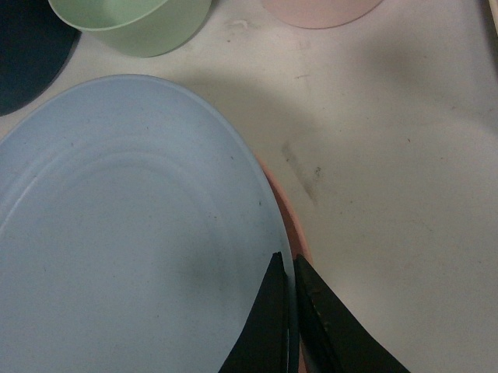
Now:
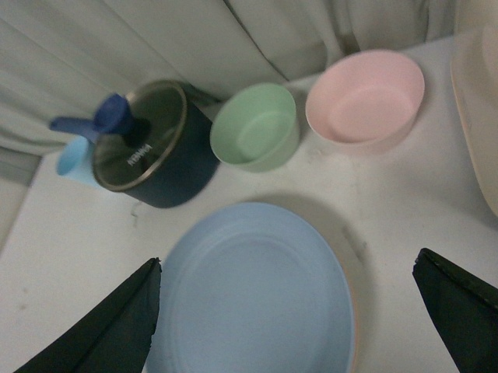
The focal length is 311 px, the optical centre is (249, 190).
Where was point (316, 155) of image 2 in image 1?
[239, 28]
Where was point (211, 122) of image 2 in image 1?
out of view
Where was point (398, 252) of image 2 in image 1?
[370, 182]
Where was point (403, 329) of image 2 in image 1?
[377, 302]
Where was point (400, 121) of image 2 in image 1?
out of view
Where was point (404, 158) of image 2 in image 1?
[380, 35]
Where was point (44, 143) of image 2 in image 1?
out of view
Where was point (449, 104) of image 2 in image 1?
out of view
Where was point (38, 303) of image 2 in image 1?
out of view
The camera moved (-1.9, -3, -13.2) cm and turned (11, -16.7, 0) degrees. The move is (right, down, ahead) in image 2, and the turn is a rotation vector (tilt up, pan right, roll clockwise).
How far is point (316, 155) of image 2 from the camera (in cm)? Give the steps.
In image 1: (239, 28)
Lens distortion: small
With the camera's turn undone = (239, 28) rotated by (-11, 16.7, 0) degrees = (329, 94)
Shift in y = 94 - 155 = -61 px
Pixels from centre = 94 - 190 = -96 px
Depth = (focal length × move down - pixels from centre × move ahead) / shift = (311 × (-3) - (-96) × (-13.2)) / (-61) = (-933 - 1267.2) / (-61) = -2200.2 / (-61) = 36.1 cm
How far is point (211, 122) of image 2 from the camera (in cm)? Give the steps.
In image 1: out of view, so can't triangulate
Depth ≈ 42.8 cm
